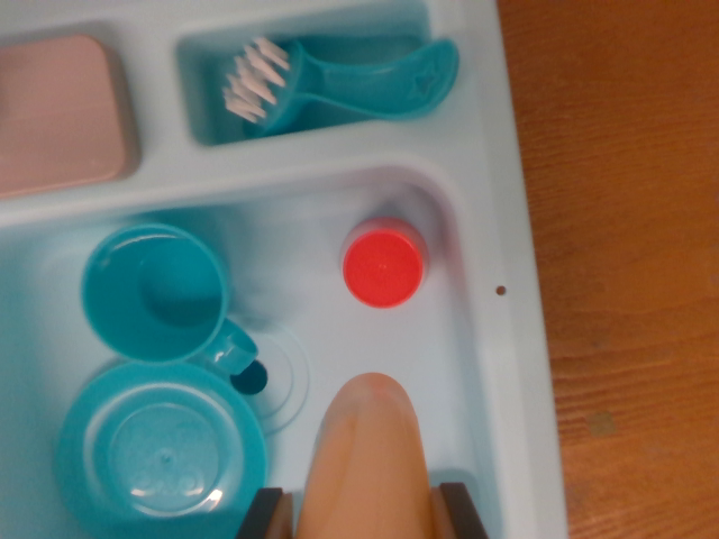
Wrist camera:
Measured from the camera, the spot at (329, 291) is 31.8 centimetres away.
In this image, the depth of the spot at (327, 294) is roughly 31.8 centimetres.
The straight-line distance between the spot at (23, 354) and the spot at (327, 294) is 13.7 centimetres.
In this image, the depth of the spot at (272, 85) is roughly 25.8 centimetres.
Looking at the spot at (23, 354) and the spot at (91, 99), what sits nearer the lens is the spot at (91, 99).
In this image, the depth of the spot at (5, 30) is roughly 24.3 centimetres.
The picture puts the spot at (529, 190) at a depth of 34.7 centimetres.
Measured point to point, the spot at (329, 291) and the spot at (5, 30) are 16.3 centimetres apart.
